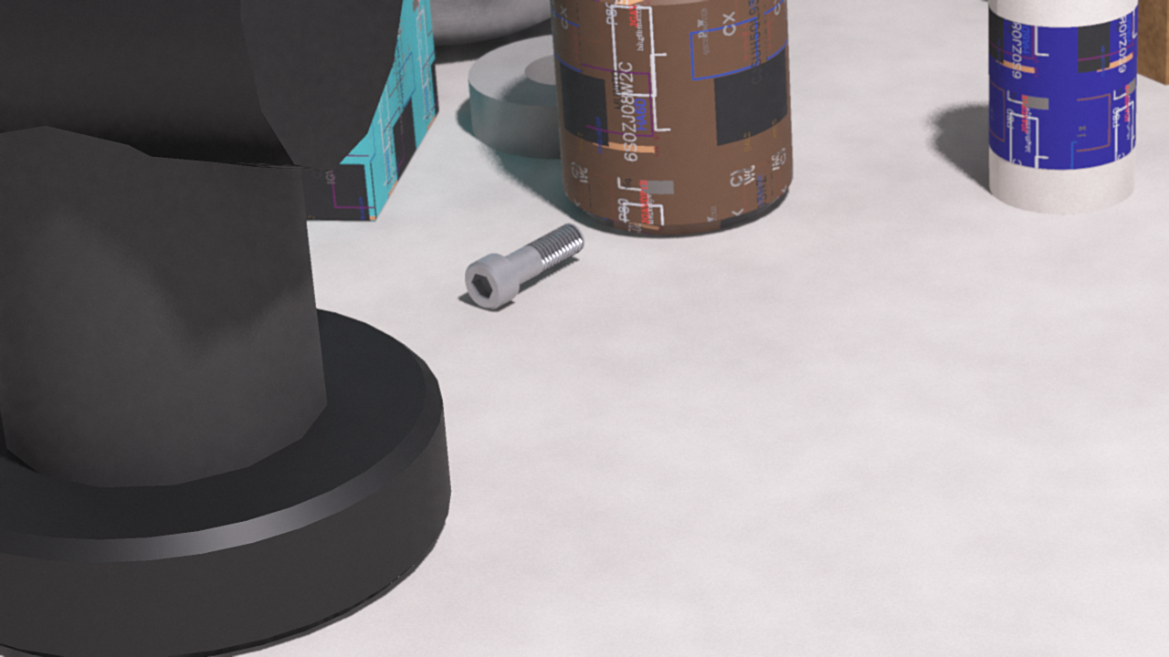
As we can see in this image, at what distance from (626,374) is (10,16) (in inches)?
9.69

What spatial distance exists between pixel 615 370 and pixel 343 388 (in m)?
0.107

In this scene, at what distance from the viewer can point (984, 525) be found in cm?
77.7

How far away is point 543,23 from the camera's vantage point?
1141mm

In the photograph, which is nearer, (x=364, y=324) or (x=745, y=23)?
(x=364, y=324)

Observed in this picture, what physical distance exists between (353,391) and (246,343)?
0.053 metres

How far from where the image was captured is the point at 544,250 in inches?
36.44

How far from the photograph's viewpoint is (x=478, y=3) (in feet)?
3.545

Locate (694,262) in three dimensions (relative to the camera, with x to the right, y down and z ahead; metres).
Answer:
(0.034, -0.020, 0.936)

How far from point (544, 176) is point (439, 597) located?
0.272 m

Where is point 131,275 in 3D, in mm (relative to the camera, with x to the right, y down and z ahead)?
(-108, -13, 726)

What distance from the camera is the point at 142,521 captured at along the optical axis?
734 millimetres

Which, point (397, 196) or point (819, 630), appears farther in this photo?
point (397, 196)

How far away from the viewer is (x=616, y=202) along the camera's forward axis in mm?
951

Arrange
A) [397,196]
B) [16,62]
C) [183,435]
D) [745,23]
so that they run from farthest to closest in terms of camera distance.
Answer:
[397,196], [745,23], [183,435], [16,62]

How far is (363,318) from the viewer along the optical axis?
914 millimetres

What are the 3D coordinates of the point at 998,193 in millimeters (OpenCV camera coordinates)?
(132, -43, 964)

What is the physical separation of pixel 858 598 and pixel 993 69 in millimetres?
256

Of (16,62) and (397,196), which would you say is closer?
(16,62)

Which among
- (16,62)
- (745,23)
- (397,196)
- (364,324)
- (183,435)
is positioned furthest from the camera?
(397,196)

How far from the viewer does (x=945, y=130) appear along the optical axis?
3.347 ft

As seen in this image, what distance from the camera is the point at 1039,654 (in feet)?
2.361

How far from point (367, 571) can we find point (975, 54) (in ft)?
1.356
